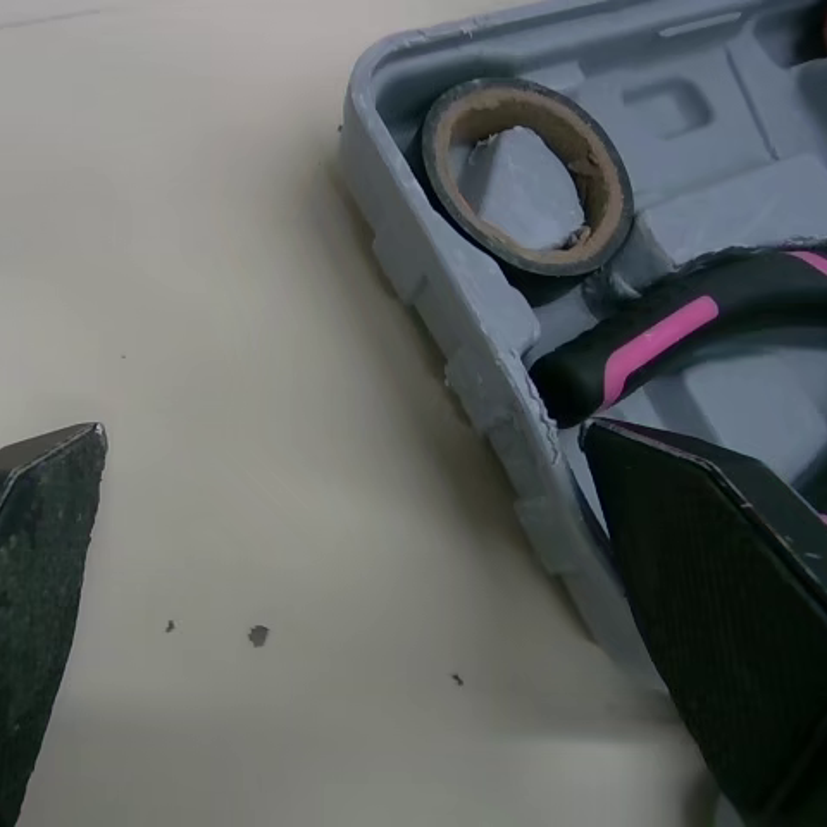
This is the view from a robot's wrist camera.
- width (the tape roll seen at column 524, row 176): 4cm
